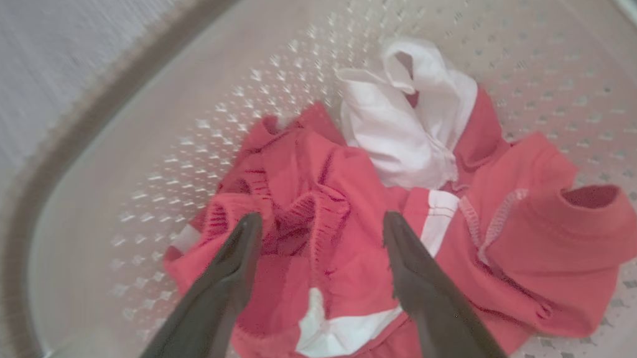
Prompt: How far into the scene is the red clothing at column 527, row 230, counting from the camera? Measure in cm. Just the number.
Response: 13.3

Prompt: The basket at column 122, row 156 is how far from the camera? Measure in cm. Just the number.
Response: 13.4

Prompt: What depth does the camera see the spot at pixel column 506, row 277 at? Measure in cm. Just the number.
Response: 14.5

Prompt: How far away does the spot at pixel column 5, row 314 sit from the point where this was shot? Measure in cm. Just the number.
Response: 11.5

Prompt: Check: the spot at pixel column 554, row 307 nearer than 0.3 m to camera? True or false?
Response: True.

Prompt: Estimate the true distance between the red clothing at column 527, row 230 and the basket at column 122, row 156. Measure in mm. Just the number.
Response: 184

